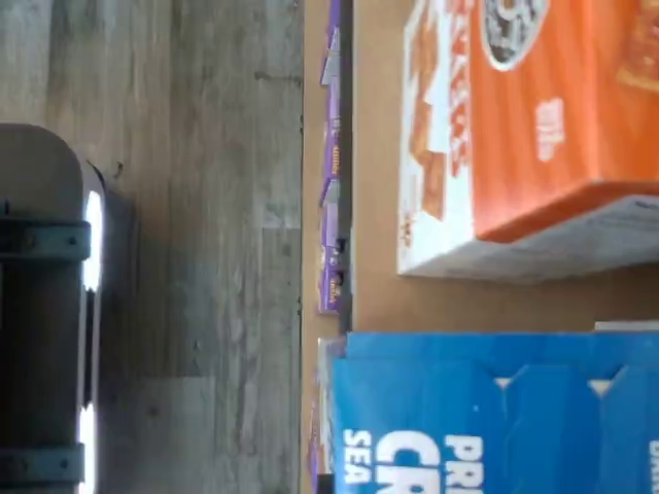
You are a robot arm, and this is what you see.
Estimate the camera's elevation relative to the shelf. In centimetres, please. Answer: 32.8 centimeters
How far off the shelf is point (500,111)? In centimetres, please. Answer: 15.9 centimeters
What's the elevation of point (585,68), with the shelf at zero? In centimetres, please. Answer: 20.6 centimeters
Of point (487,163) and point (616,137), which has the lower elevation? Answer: point (487,163)
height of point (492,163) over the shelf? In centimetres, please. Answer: 15.1 centimeters
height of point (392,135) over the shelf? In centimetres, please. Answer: 0.0 centimeters
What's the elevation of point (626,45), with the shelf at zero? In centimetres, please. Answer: 21.0 centimeters
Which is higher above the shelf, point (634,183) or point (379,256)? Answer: point (634,183)
